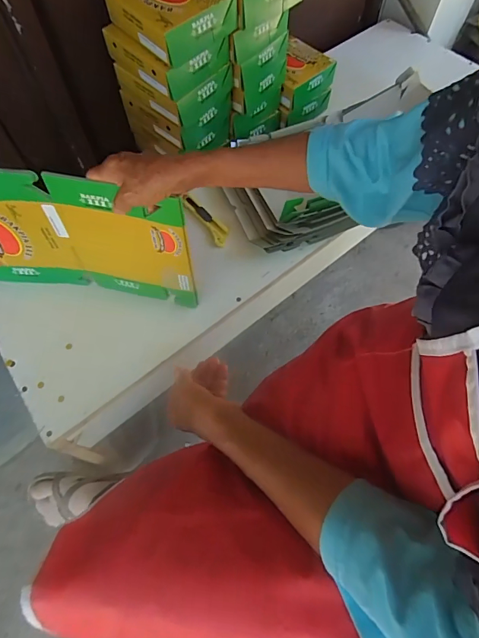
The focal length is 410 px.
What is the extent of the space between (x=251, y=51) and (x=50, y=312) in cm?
54.1

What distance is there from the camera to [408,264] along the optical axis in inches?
45.03

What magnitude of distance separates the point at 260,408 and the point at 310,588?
17.1 centimetres

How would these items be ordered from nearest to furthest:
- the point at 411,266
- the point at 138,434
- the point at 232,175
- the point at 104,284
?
the point at 232,175 → the point at 104,284 → the point at 138,434 → the point at 411,266

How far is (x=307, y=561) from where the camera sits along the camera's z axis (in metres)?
0.388

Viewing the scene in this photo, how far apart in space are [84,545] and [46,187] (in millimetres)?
389

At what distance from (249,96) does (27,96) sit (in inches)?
14.73

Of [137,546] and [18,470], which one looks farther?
[18,470]

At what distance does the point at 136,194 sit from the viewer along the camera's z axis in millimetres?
427

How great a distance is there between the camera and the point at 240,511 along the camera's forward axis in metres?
0.416

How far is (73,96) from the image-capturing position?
2.016ft

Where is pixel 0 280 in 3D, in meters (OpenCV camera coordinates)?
(-0.411, -0.071, 0.682)

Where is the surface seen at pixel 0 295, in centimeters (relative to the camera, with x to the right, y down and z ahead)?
(-40.4, -4.5, 67.8)

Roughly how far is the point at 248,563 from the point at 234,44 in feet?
2.147

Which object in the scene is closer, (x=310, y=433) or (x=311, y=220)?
(x=310, y=433)

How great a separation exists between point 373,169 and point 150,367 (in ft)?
1.399

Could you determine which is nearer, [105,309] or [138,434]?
[105,309]

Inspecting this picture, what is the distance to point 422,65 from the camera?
0.929 metres

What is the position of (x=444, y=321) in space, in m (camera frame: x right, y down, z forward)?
(0.144, -0.002, 0.298)

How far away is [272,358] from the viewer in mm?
1073

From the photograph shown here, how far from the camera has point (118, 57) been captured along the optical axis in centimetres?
59.4

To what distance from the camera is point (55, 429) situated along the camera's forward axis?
0.601 meters

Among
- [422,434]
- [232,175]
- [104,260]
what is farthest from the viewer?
[104,260]
